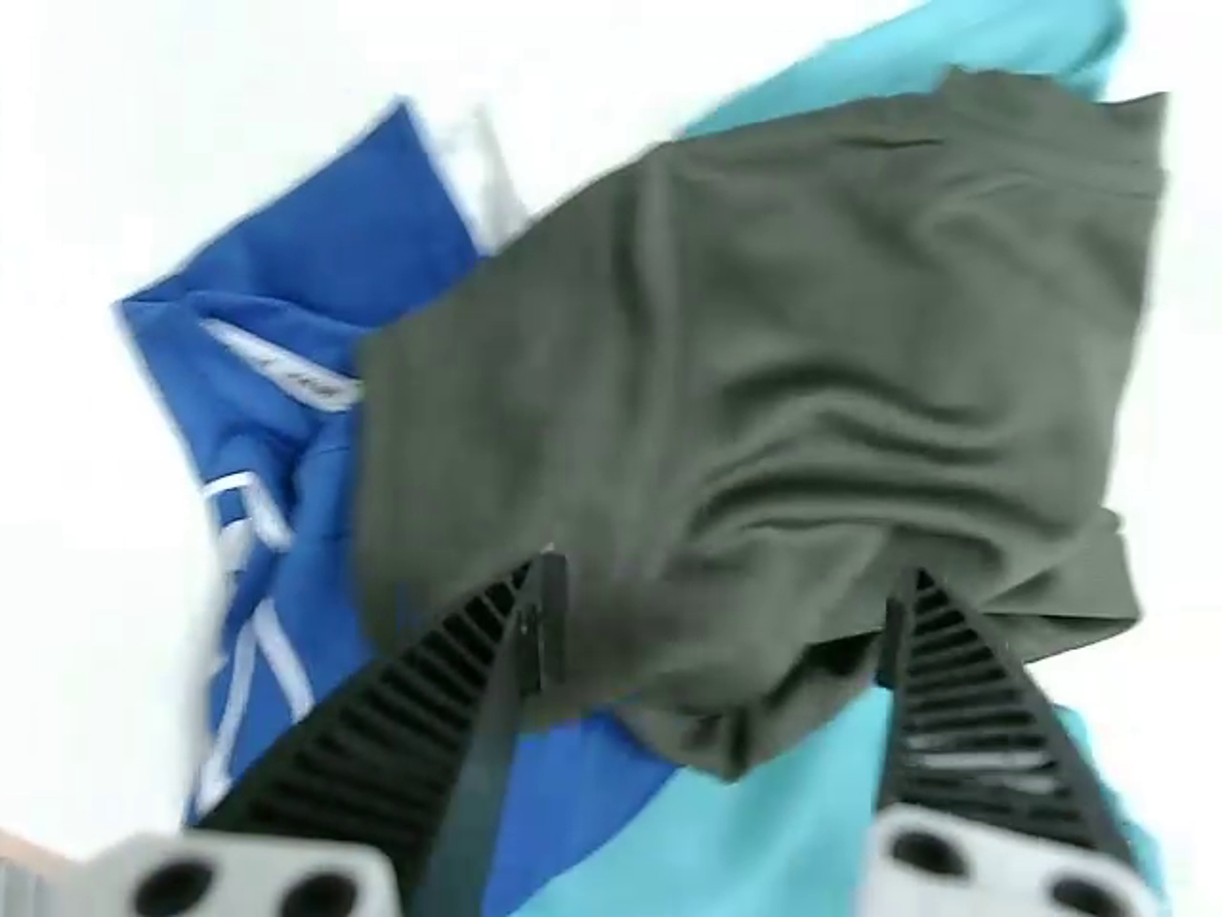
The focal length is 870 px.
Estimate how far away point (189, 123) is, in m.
0.248
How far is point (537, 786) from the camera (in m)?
0.246
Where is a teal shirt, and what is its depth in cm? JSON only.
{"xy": [802, 849], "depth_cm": 24.8}
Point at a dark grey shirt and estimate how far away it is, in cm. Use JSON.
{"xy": [764, 383], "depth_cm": 22.4}
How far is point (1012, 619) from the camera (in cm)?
22.8
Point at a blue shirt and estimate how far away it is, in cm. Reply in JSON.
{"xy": [289, 365], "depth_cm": 25.4}
